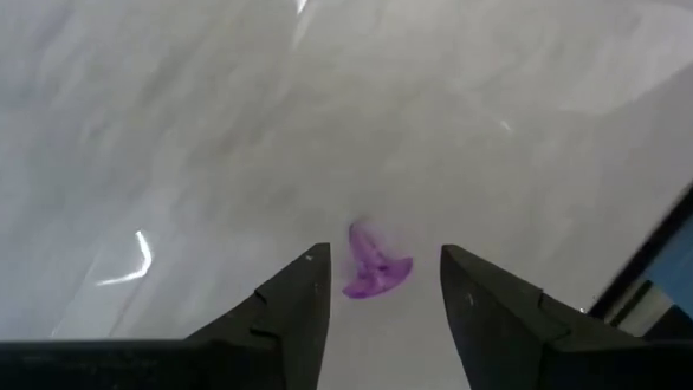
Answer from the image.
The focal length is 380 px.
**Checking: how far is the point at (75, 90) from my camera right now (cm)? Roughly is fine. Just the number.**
9

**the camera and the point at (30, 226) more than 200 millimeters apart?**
No.

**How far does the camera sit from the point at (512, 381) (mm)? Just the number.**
68

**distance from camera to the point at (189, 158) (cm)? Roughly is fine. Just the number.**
10

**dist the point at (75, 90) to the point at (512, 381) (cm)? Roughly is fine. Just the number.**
11

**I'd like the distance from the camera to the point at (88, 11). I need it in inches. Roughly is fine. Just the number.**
3

